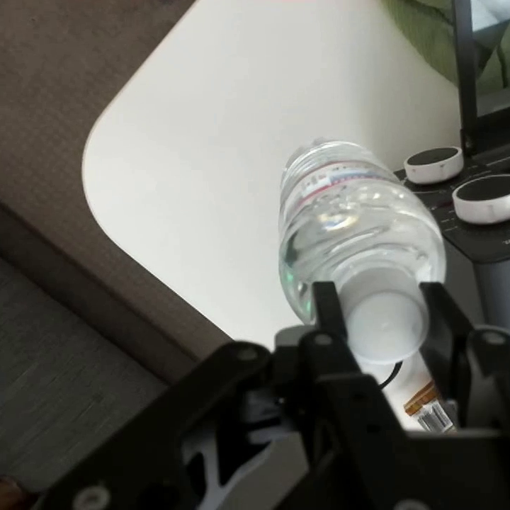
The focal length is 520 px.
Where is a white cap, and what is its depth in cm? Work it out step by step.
Position in the image: (381, 298)
Opposite edges: (375, 268), (394, 362)
Size in the image = √((394 - 375)² + (362 - 268)²) = 96 px
True size ≈ 2.9 cm
Depth = focal length · true size / size in the image = 520 · 2.9 / 96 = 15.7 cm
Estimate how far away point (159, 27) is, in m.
1.085
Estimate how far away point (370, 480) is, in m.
0.074
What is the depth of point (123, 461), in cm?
8.7
